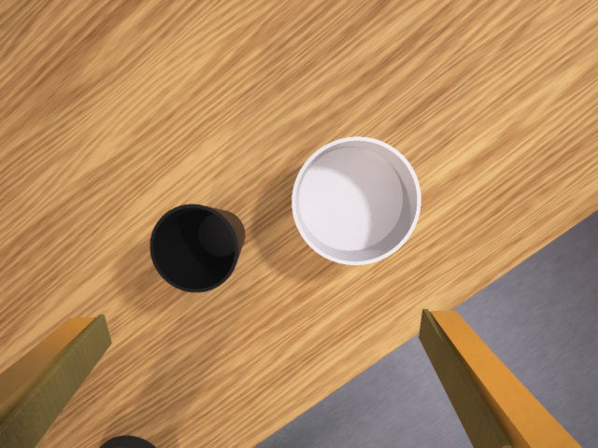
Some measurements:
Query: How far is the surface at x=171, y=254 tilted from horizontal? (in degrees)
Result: approximately 82°
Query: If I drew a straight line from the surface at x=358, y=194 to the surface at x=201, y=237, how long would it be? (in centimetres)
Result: approximately 16.8cm
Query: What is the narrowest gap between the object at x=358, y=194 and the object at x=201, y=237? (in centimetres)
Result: approximately 5.0cm
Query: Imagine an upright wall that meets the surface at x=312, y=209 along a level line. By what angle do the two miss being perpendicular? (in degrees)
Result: approximately 0°
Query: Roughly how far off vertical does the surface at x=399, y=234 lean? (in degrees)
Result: approximately 2°
